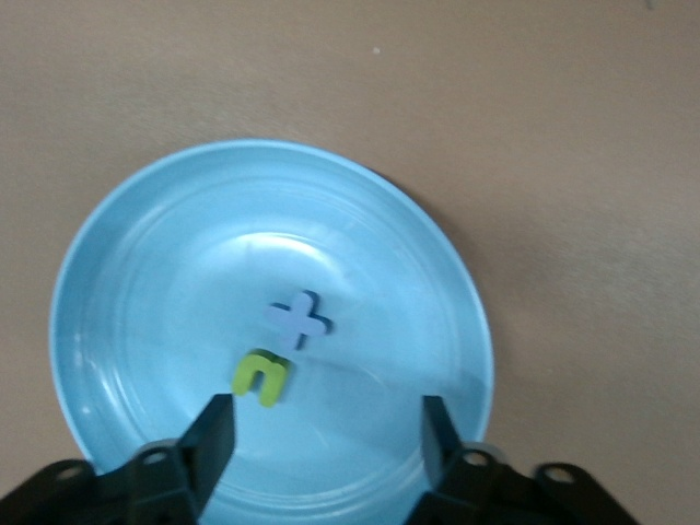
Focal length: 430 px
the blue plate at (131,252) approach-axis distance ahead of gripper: 0.036 m
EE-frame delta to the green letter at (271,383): left: 0.029 m, up: 0.003 m and forward: 0.038 m
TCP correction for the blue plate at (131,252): left: 0.092 m and up: 0.066 m
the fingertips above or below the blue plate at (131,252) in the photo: below
